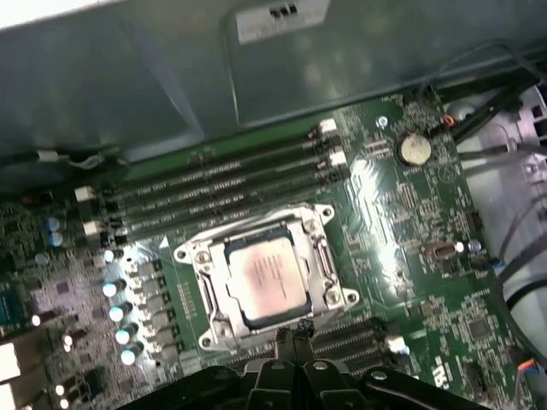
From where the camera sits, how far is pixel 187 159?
0.215 meters

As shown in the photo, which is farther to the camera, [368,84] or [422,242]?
[422,242]

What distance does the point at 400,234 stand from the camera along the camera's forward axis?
0.220 m

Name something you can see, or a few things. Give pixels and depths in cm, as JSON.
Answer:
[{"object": "green motherboard", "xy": [402, 222], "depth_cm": 22.1}, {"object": "silver metal-framed socket", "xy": [329, 257], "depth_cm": 21.2}]

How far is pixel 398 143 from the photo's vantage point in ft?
0.726

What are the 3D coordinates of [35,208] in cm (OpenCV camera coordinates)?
(-14.8, -0.1, 20.9)

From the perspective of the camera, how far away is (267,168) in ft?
0.707

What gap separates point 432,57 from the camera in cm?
18.7

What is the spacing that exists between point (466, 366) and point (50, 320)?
265 millimetres

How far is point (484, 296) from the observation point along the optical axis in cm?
22.1

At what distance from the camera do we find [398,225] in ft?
0.724

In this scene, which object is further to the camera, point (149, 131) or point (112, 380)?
point (112, 380)

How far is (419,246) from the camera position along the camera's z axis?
22.1cm

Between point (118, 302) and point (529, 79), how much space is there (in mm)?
309

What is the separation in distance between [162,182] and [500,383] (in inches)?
10.00

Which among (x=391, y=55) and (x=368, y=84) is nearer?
(x=391, y=55)

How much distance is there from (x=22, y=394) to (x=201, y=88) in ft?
0.621

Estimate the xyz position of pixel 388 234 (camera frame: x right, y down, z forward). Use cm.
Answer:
(7.5, 1.6, 22.0)
